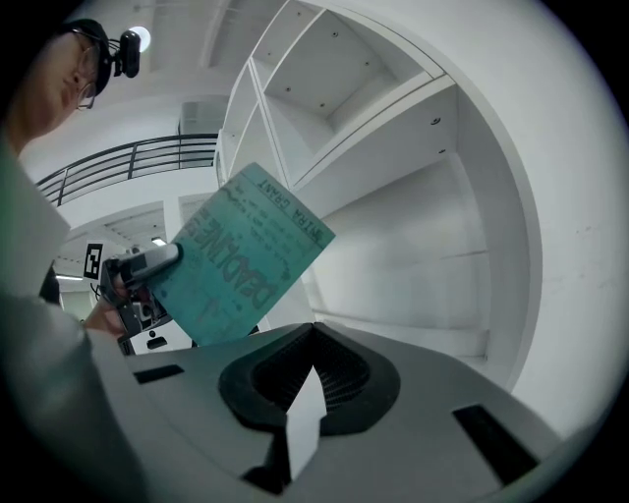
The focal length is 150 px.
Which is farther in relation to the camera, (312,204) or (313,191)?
(312,204)

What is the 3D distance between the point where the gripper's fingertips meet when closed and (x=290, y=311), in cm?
60.5

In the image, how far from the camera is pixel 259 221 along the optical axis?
0.192 meters

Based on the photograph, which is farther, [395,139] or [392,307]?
[392,307]

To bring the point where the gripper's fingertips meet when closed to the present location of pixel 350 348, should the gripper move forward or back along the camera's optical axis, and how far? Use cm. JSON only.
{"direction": "back", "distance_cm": 3.6}

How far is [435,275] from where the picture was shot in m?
0.328

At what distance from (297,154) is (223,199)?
0.652 feet

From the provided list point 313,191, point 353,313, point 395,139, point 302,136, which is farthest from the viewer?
point 353,313

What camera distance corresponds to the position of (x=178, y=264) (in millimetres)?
162

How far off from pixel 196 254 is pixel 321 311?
708 mm

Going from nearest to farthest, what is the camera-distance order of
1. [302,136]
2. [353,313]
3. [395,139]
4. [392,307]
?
[395,139]
[302,136]
[392,307]
[353,313]

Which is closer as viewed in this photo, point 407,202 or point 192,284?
point 192,284

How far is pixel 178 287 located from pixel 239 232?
0.388 ft

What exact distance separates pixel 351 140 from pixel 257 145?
0.473 meters

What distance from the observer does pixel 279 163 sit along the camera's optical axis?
0.281 metres

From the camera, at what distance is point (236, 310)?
17.1 centimetres

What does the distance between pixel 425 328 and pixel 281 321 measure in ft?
1.828

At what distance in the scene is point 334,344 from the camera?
0.082 meters

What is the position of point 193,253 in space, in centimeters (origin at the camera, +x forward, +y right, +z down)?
(16.9, -16.4, 0.6)

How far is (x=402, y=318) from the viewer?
424 mm

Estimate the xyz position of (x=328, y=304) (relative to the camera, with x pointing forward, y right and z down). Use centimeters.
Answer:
(72.3, 7.3, 27.5)

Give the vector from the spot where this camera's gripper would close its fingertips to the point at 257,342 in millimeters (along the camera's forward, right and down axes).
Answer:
(-29, -27, 2)

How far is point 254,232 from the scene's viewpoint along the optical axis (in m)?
0.190

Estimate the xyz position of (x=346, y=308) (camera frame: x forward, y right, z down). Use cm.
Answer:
(62.7, 14.3, 26.4)

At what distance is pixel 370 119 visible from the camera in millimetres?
131

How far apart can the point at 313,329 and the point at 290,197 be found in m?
0.170

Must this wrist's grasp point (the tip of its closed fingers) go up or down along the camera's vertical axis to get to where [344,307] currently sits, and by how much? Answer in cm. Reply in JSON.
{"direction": "down", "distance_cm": 20.4}
